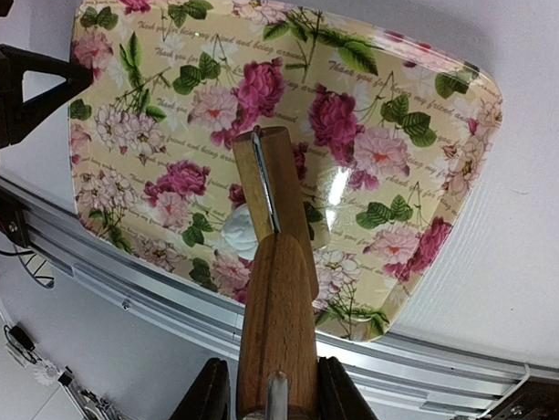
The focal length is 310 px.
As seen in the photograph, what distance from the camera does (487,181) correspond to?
16.9 cm

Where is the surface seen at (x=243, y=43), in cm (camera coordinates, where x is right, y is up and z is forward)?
(-2.1, 10.0, 17.0)

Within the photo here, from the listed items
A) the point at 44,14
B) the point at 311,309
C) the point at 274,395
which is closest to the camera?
the point at 274,395

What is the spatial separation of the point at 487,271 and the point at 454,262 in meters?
0.030

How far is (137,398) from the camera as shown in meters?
0.443

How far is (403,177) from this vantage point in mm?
182

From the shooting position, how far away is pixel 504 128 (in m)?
0.152

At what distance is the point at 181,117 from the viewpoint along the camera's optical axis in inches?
7.95

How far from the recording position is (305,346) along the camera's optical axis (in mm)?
92

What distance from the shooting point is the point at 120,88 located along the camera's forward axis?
0.204m

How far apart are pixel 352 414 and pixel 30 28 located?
1.210 feet

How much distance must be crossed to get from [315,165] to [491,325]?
0.202 metres

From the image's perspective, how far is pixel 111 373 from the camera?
1.400 ft

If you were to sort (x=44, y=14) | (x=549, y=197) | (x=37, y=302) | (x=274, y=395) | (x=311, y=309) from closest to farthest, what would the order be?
(x=274, y=395) → (x=311, y=309) → (x=549, y=197) → (x=44, y=14) → (x=37, y=302)

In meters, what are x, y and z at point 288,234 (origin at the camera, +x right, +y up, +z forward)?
(0.004, -0.012, 0.152)

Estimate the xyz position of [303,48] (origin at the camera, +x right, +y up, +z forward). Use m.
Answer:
(0.014, 0.092, 0.164)

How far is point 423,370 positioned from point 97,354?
1.522ft

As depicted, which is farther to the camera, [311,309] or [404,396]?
[404,396]

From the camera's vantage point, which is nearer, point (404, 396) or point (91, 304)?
point (404, 396)

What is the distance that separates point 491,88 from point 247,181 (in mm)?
149

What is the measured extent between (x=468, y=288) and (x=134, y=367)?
0.428 m

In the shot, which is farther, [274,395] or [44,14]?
[44,14]

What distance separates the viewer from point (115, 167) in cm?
23.8
